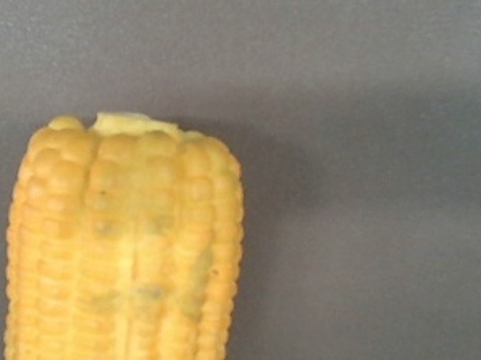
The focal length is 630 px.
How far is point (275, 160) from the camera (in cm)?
16.0
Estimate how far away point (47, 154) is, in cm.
12.6
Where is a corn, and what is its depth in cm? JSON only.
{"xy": [125, 217], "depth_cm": 11.9}
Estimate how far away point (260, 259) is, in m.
0.165
